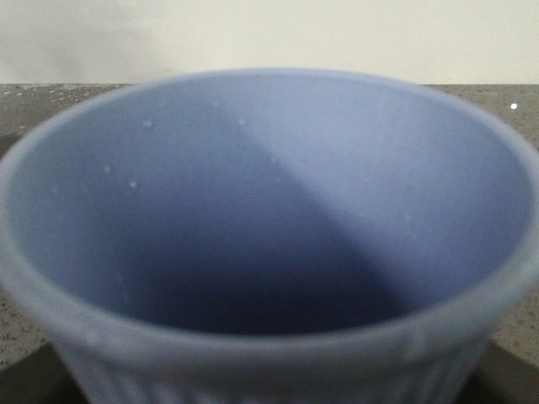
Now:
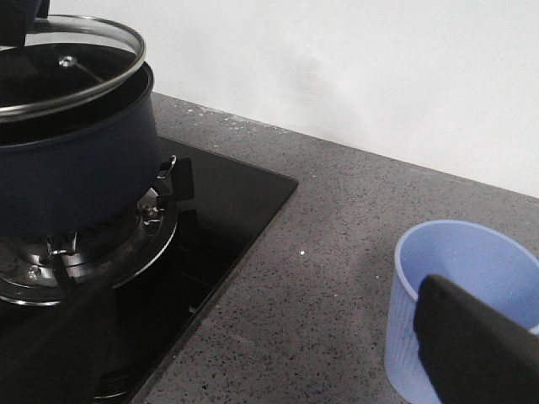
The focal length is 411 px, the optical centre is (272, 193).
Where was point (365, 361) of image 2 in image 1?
out of view
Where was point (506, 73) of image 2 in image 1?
out of view
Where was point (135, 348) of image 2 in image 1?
out of view
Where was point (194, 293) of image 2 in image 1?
out of view
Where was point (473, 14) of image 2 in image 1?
out of view
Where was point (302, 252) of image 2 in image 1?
hidden
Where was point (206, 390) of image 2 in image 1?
out of view
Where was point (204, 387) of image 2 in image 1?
out of view
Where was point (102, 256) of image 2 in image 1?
out of view
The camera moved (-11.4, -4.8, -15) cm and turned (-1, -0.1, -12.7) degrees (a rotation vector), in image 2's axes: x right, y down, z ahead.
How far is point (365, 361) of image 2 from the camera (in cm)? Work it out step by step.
Same point in image 1: out of view, so can't triangulate
Depth by eye ~ 29.6 cm
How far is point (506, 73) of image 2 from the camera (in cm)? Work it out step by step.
Same point in image 1: out of view, so can't triangulate
Depth by eye ~ 39.3 cm
